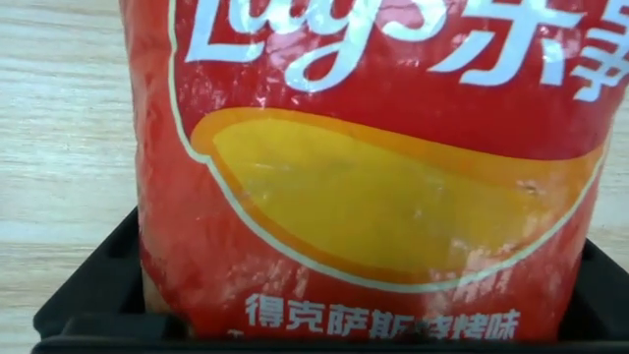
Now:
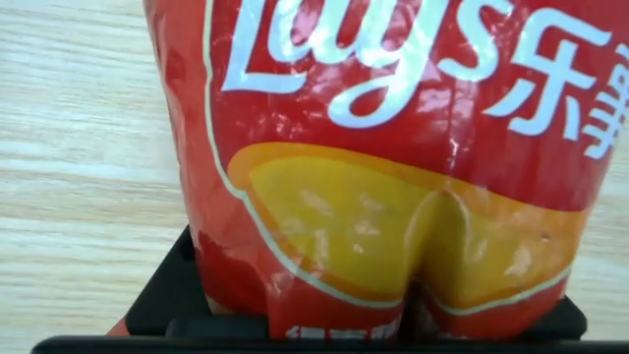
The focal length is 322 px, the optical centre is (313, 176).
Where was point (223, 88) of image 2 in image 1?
moved
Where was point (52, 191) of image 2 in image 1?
out of view
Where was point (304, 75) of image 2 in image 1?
moved
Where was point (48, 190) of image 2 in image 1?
out of view
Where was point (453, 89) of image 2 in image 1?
moved
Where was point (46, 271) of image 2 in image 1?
out of view
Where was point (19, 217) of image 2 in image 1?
out of view
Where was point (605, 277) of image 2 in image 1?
out of view
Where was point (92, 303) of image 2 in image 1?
out of view
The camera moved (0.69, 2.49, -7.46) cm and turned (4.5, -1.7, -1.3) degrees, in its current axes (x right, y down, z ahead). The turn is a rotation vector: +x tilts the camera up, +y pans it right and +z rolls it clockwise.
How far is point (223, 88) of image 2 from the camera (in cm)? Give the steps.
In image 1: it moved, so can't triangulate
Estimated depth ≈ 5.3 cm
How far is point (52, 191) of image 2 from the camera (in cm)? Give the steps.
In image 1: out of view, so can't triangulate
Estimated depth ≈ 15.3 cm
